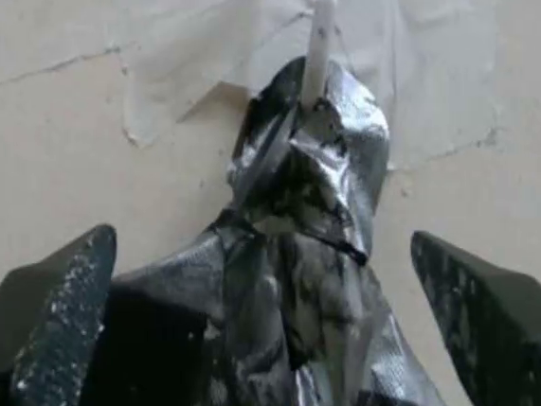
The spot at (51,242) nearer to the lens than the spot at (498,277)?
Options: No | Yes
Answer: No
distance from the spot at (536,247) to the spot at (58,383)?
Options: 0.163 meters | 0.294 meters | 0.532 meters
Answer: 0.163 meters
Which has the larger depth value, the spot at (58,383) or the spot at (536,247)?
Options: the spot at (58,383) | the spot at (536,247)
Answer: the spot at (536,247)
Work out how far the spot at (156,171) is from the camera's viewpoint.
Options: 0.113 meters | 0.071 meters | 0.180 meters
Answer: 0.180 meters
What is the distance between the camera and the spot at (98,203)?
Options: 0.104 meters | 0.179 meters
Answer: 0.179 meters
